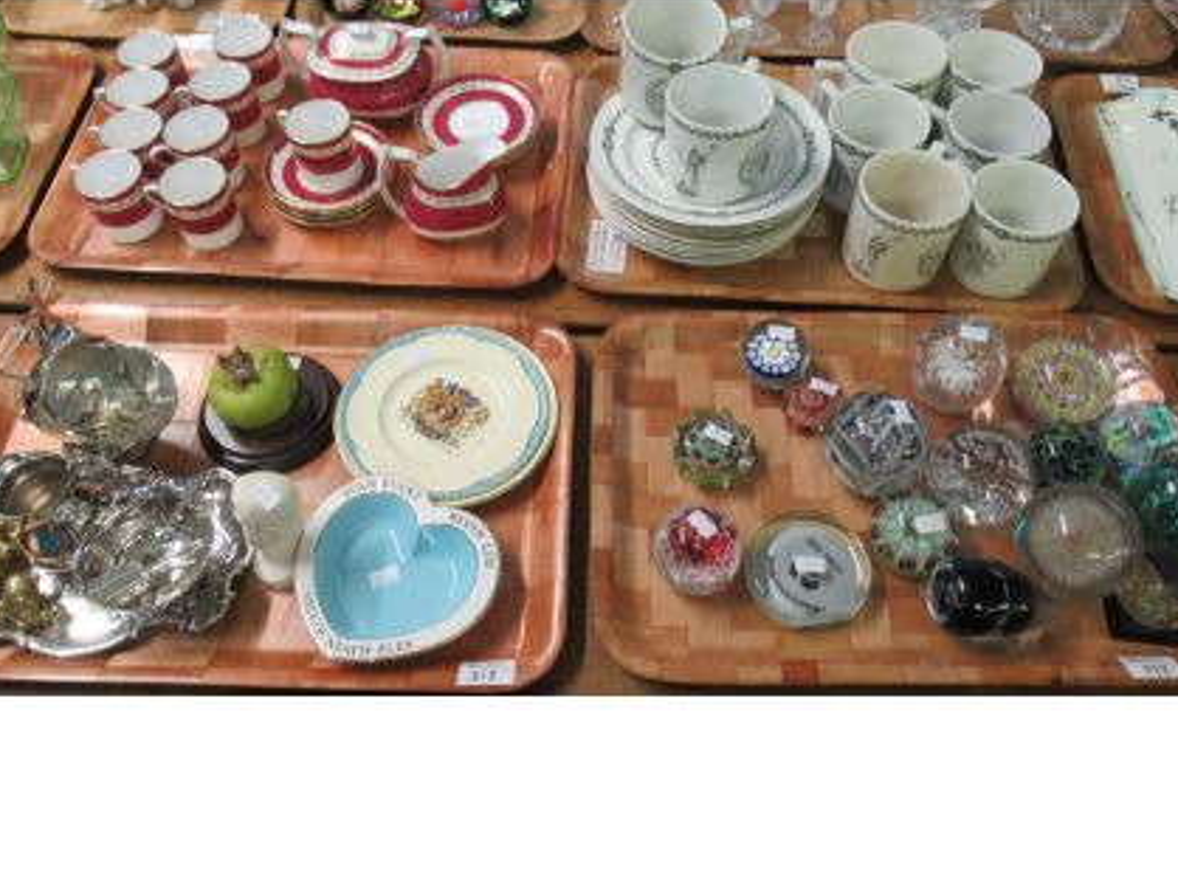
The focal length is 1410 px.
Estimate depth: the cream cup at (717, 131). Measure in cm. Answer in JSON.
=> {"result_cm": 103.1}
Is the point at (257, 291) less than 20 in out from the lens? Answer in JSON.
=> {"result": false}
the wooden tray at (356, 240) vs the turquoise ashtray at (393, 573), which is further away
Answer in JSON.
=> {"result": "wooden tray"}
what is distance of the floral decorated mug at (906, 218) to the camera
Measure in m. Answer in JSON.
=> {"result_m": 1.124}
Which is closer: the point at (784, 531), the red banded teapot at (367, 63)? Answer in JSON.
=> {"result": "point at (784, 531)"}
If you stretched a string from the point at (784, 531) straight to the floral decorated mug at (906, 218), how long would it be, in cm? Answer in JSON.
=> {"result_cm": 28.3}
